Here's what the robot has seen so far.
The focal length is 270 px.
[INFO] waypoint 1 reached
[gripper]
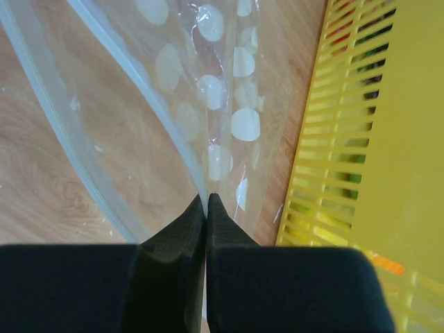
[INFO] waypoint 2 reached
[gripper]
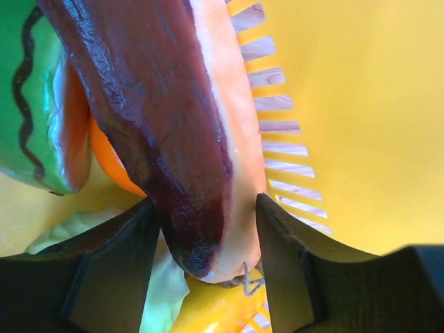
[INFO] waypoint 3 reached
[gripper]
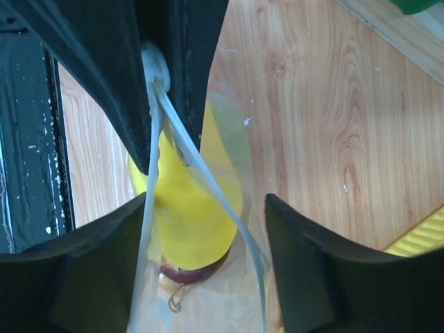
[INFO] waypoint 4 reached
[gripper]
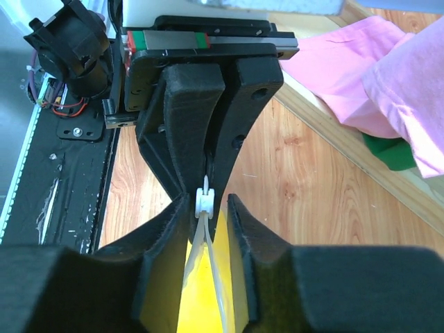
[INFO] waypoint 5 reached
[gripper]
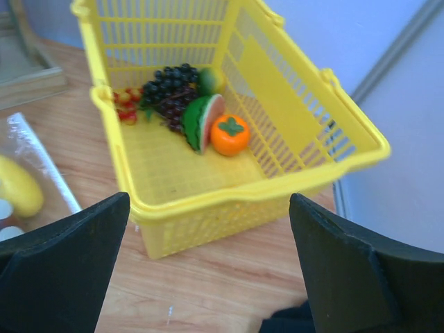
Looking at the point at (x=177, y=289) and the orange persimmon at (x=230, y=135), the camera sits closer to the point at (x=177, y=289).
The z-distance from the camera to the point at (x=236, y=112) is 23.8 in.
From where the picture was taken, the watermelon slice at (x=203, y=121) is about 20.8 in away.
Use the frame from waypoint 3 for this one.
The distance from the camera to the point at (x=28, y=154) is 12.9 in.
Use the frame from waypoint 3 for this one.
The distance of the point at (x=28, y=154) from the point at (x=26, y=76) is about 3.7 in.
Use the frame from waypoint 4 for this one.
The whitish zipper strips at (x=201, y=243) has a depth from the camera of 6.2 in.
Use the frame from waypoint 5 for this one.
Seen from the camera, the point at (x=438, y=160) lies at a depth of 16.8 in.
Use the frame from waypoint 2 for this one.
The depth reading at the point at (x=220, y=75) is 4.1 in.
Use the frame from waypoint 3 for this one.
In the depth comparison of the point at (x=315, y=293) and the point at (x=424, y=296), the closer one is the point at (x=424, y=296).
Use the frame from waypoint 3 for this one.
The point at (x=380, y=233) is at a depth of 14.3 in.
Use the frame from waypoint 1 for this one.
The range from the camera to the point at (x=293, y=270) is 1.2 in.
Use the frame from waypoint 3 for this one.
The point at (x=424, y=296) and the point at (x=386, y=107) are 15.2 in apart.
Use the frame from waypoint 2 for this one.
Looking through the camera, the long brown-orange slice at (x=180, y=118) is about 3.9 in away.
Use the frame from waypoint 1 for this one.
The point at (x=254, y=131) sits 12.4 in from the camera.
